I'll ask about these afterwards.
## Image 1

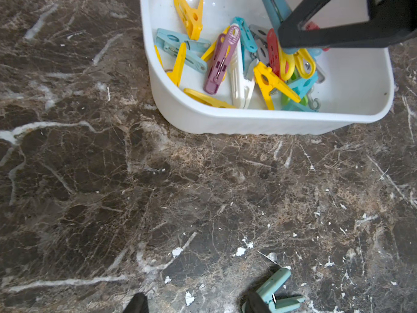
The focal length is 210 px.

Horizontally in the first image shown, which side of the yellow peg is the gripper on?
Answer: left
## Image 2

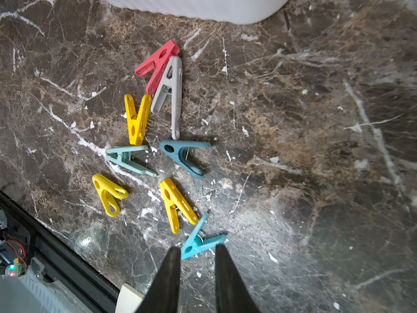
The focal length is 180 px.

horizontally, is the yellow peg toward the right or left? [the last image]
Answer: left
